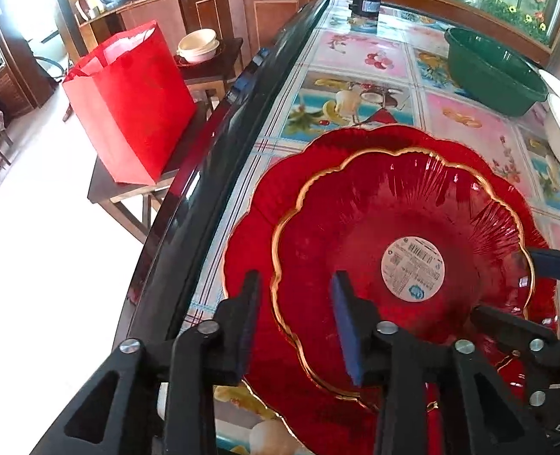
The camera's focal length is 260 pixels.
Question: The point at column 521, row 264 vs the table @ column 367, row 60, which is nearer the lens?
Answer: point at column 521, row 264

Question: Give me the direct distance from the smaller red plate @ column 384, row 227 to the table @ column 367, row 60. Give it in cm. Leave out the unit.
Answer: 25.4

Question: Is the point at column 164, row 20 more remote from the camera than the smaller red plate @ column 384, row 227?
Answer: yes

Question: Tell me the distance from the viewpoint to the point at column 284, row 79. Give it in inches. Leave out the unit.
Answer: 10.4

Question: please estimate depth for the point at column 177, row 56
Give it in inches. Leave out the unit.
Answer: 29.7

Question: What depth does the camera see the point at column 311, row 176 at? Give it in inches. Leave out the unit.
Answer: 5.9

